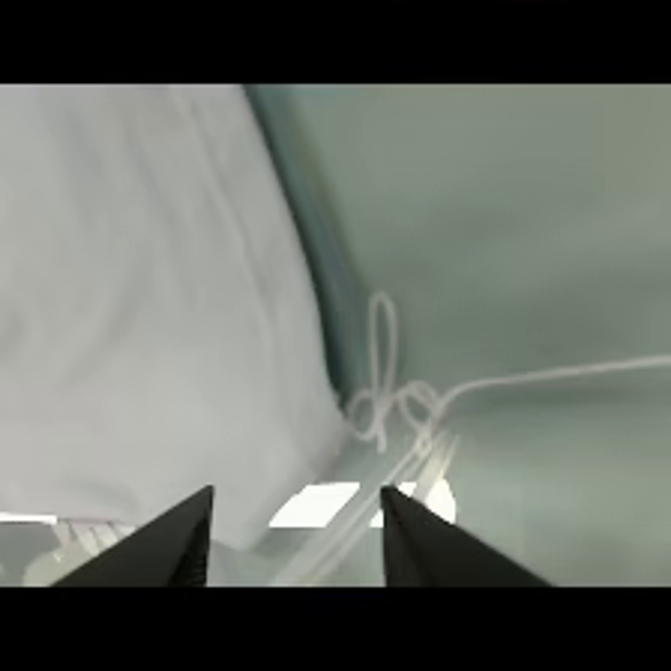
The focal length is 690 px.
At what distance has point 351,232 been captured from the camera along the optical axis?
0.177 metres

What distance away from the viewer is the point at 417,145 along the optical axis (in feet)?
0.515

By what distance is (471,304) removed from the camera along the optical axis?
0.167 m

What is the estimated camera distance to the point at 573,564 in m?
0.186

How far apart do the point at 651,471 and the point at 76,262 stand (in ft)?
0.640

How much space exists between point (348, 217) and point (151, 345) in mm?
103

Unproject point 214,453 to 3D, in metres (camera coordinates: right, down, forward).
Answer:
(-0.029, 0.030, 0.258)

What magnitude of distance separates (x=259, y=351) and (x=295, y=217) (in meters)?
0.049

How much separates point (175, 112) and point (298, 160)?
0.136 feet

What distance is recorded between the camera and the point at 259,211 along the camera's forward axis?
7.55 inches

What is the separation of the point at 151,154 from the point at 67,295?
0.081 metres

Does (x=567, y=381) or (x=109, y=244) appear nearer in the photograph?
(x=567, y=381)

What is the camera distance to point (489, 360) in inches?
6.76

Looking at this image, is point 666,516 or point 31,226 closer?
point 666,516

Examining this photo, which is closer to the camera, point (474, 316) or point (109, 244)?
point (474, 316)

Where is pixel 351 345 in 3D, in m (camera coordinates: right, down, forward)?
(0.017, -0.008, 0.196)

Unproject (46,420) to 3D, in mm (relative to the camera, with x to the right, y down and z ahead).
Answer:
(-113, 22, 317)

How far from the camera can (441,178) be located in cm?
15.8

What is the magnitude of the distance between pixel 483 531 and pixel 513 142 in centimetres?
11.0

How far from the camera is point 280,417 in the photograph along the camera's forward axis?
0.227 metres

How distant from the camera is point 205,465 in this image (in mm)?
265
